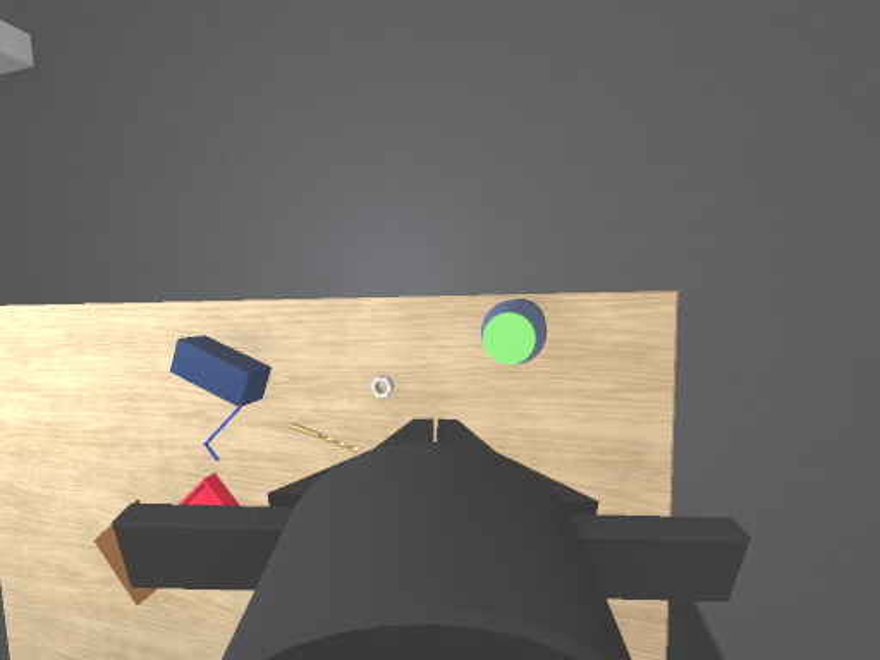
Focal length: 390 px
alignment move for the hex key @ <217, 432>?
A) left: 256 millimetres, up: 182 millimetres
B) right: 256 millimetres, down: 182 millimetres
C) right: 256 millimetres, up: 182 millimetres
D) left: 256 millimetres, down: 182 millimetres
D
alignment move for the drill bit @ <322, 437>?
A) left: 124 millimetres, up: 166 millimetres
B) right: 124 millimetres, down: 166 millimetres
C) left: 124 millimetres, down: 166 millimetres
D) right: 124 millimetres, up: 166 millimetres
C
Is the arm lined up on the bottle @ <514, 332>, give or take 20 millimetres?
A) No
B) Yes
A
